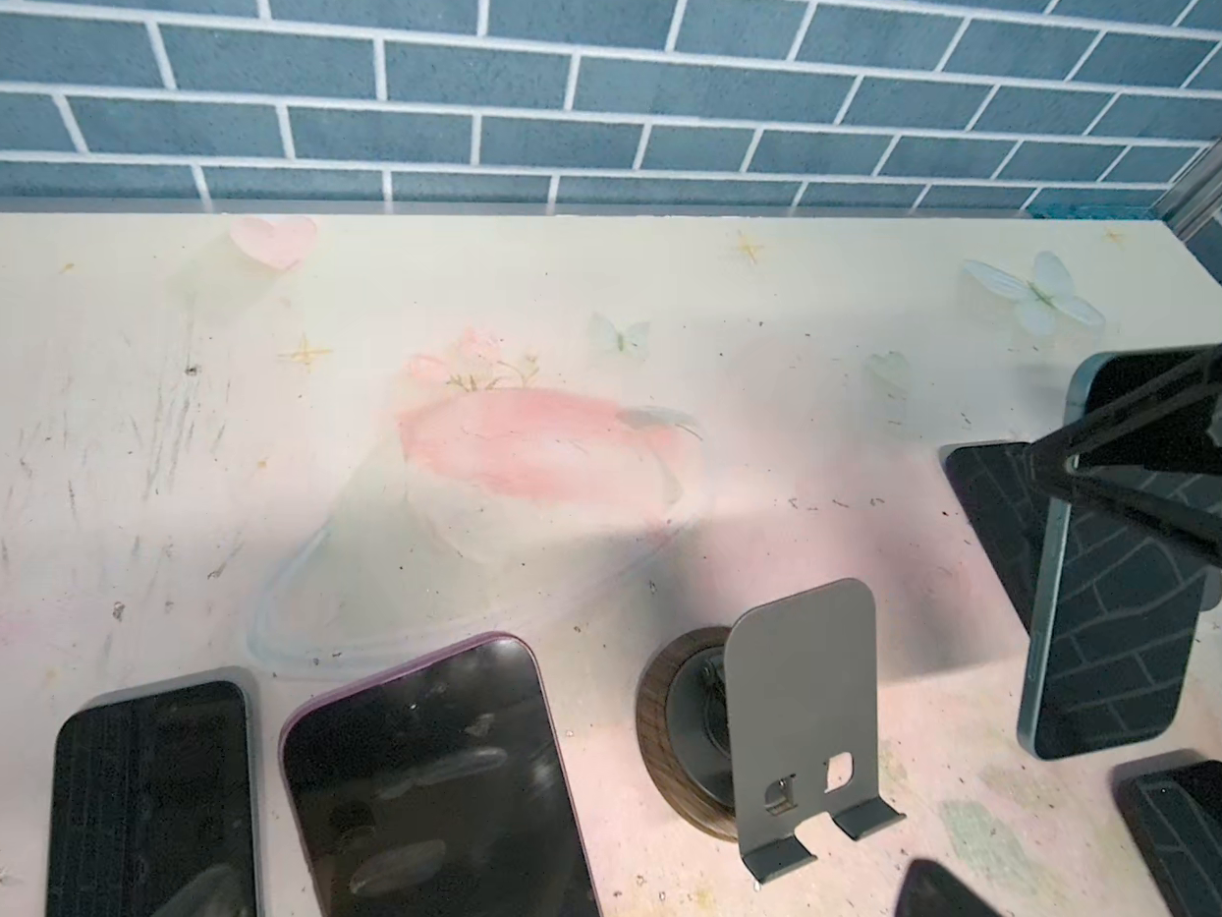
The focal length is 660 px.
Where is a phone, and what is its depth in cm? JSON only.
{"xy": [423, 772], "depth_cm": 17.9}
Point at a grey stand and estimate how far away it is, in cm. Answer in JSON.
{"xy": [803, 645], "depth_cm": 24.8}
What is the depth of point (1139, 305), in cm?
55.8
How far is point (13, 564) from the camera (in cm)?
30.7
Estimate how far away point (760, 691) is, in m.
0.247
